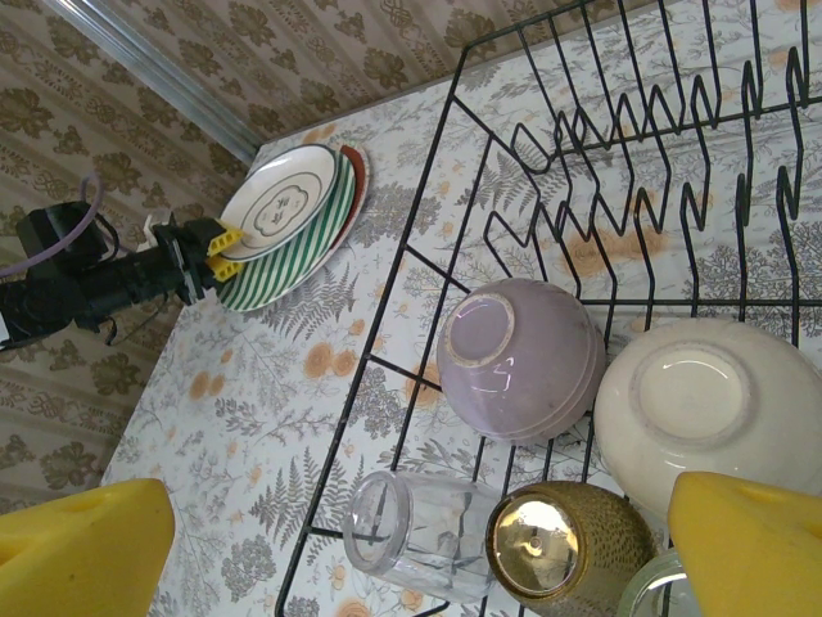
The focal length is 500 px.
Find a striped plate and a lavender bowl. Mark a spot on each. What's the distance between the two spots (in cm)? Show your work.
Striped plate: at (270, 275), depth: about 62.1 cm
Lavender bowl: at (520, 343), depth: about 29.4 cm
Difference across the image: about 24.8 cm
Depth difference = 62.1 - 29.4 = 32.7 cm
Distance = sqrt(difference across the image^2 + depth difference^2) = sqrt(24.8^2 + 32.7^2) = 41.0 cm
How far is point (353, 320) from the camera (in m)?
0.528
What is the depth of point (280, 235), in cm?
65.0
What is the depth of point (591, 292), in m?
0.383
